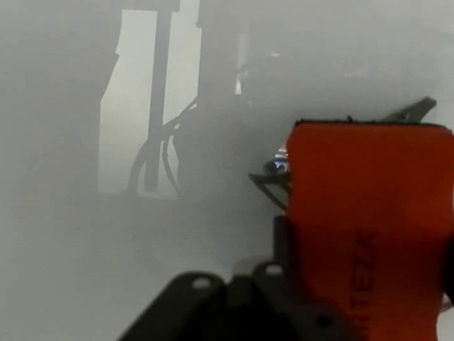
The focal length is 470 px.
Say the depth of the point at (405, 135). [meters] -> 0.141 m.
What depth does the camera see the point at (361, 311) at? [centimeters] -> 14.9 cm.
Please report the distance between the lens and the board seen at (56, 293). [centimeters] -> 20.4 cm.
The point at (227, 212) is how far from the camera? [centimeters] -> 19.3 cm.
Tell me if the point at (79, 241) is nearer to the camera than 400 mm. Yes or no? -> Yes.
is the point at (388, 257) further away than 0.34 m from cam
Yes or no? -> No.
